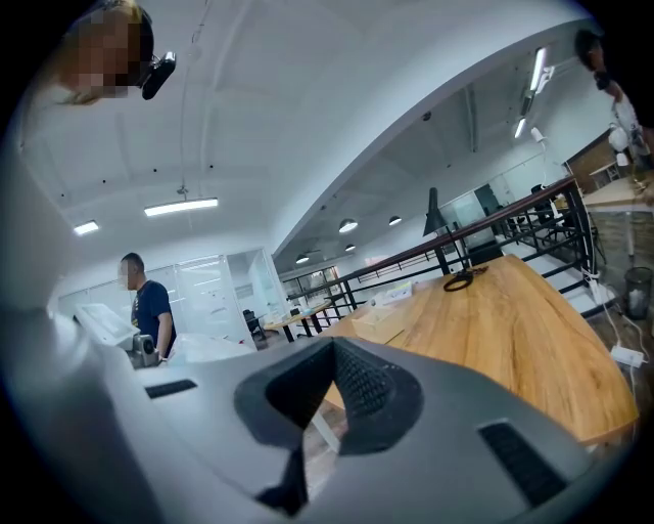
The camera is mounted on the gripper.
Prompt: In terms of distance to the camera, which is greater: pixel 444,257 or pixel 233,317? Answer in a sentence.
Response: Checking pixel 444,257 against pixel 233,317, the farther from the camera turns out to be pixel 233,317.

Prompt: Work out how far pixel 355,183 is from the camera's viewpoint. In metres, please. No need to be exact. Answer in a sentence.
Response: From the viewpoint of this photo, pixel 355,183 is 4.0 metres away.

Prompt: If you stretched a string from pixel 203,318 straight to pixel 355,183, how long would it be? In metres, please. No need to be exact. Answer in a sentence.
Response: Between pixel 203,318 and pixel 355,183, the distance is 4.8 metres.

Prompt: What's the length of the vector from pixel 219,236 to pixel 233,317? In metres, please. No need to be exact. Answer in a sentence.
Response: The segment joining pixel 219,236 and pixel 233,317 has a length of 1.8 metres.

